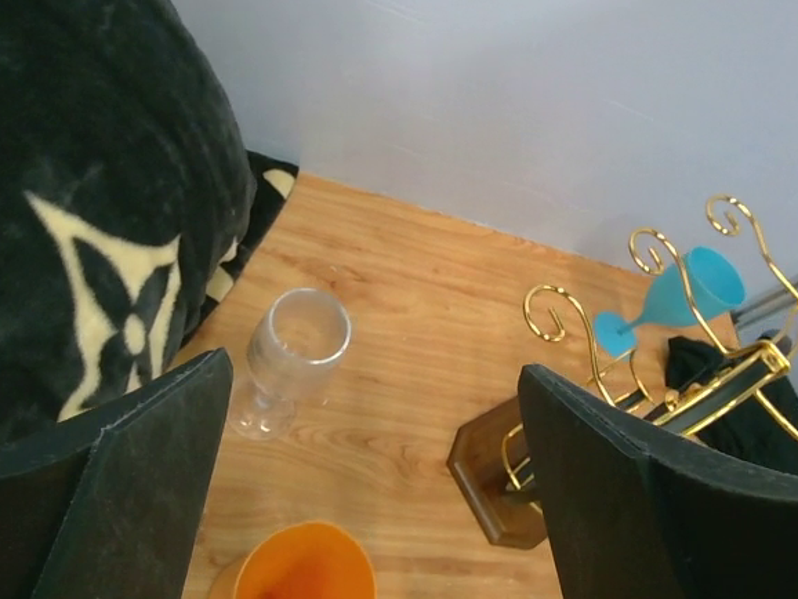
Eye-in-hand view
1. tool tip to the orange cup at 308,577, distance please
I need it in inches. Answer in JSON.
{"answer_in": 11.6}
